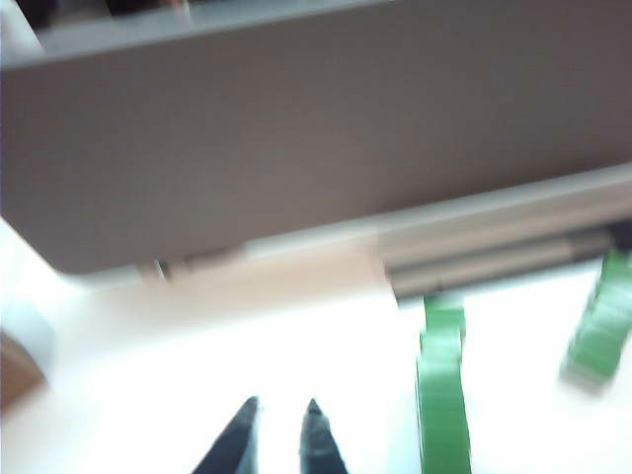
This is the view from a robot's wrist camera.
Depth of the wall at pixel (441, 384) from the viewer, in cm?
44.9
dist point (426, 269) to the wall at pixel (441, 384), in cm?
18.4
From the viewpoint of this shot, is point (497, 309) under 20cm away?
No
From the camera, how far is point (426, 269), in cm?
59.8
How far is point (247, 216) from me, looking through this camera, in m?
0.562
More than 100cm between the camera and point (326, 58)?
No
